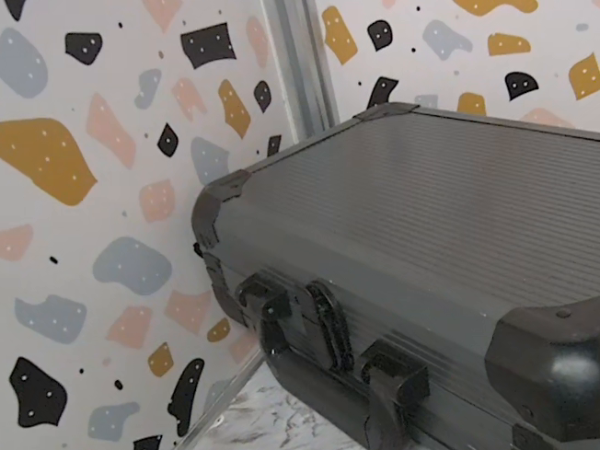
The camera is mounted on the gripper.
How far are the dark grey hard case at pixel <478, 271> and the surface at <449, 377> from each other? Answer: 4.9 centimeters
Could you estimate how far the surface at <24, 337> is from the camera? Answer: 37.9 centimeters
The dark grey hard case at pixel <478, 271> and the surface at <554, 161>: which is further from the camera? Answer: The surface at <554, 161>
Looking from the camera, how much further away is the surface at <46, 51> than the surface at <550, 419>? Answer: 18.5 centimeters
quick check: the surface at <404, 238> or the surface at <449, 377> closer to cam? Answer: The surface at <449, 377>
